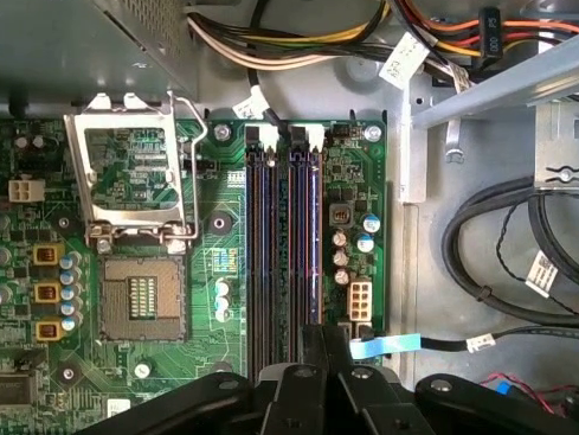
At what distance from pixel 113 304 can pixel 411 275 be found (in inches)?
5.93

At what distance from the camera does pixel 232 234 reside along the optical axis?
22.7 centimetres

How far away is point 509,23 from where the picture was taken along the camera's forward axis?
0.203 meters

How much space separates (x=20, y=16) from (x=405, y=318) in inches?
8.30

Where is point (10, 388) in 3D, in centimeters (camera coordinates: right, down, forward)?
(-13.7, 8.4, 22.8)

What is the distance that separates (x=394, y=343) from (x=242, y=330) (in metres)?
0.074

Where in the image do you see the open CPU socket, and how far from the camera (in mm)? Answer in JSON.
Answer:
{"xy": [141, 281], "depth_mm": 227}

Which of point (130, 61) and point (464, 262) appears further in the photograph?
point (464, 262)

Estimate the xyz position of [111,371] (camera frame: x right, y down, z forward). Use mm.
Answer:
(-88, 76, 231)

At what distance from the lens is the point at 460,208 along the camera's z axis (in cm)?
24.1

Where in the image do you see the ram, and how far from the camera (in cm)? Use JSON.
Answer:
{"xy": [311, 234], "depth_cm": 21.6}

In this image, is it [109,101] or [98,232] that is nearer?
[109,101]

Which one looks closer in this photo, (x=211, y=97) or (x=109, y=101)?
(x=109, y=101)

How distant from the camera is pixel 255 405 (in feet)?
0.360

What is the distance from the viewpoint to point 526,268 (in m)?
0.246

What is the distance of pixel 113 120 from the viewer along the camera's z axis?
19.9 centimetres

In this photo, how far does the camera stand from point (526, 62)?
0.120m

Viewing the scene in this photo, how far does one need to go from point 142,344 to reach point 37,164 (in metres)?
0.100

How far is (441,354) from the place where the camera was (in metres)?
0.250
